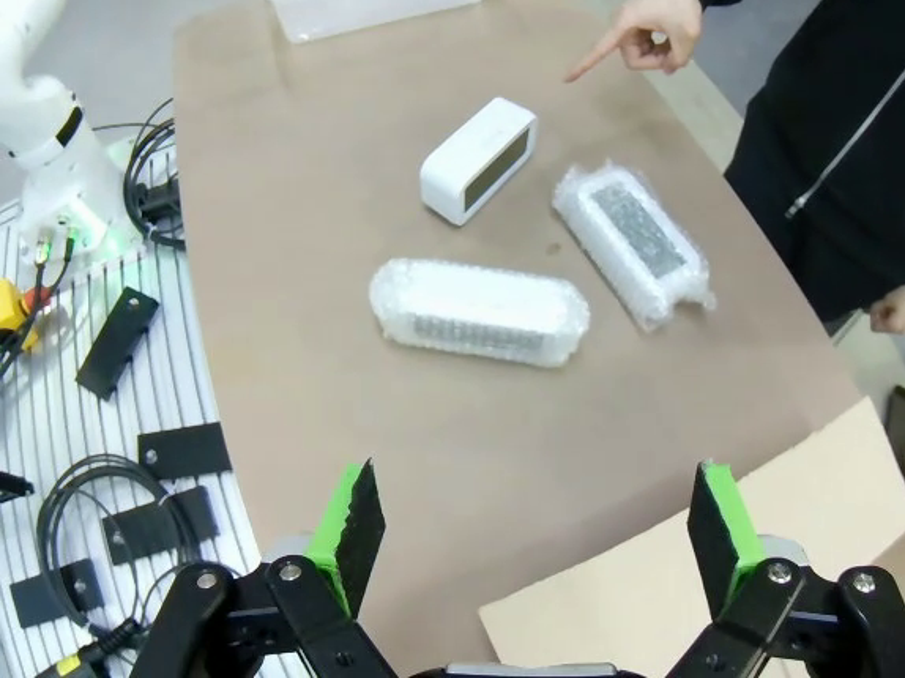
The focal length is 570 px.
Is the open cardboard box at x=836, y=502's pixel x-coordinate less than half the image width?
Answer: no
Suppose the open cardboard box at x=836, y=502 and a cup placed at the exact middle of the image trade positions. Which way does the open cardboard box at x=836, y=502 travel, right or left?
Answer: left
